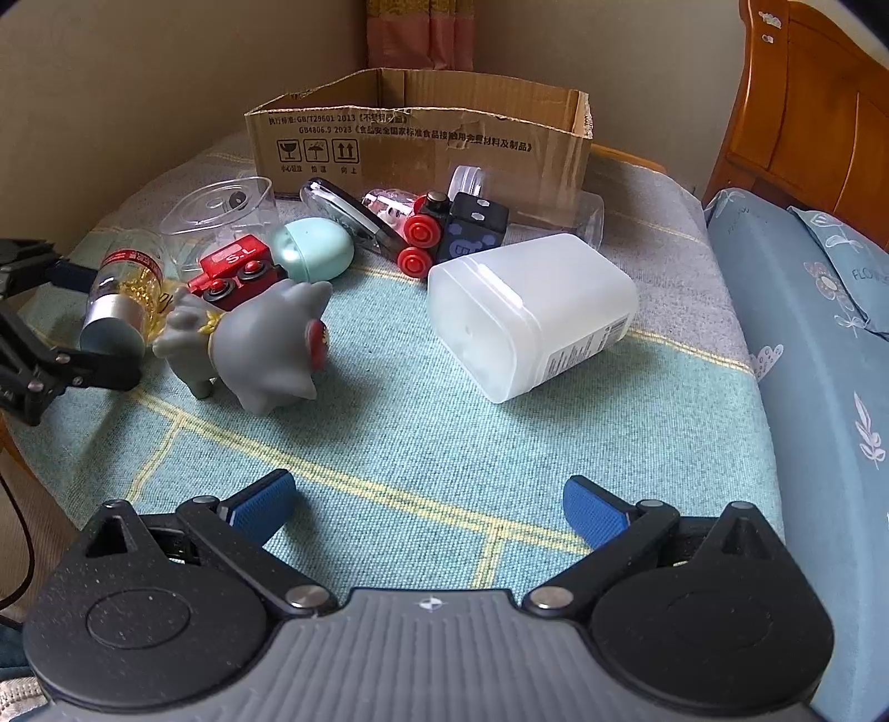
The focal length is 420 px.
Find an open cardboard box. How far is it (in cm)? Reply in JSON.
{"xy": [417, 139], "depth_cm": 23.8}
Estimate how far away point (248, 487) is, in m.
0.109
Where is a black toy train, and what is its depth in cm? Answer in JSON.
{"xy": [434, 211], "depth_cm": 19.6}
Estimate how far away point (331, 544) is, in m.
0.138
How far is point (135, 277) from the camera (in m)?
0.184
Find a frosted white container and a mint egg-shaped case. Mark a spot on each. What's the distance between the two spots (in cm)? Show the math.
Frosted white container: at (534, 311), depth ~ 15.5 cm
Mint egg-shaped case: at (314, 250), depth ~ 21.5 cm
Difference across the image ~ 11.3 cm
Depth difference = 21.5 - 15.5 = 6.0 cm
Straight-line distance = sqrt(difference across the image**2 + depth difference**2) = sqrt(11.3**2 + 6.0**2) = 12.8 cm
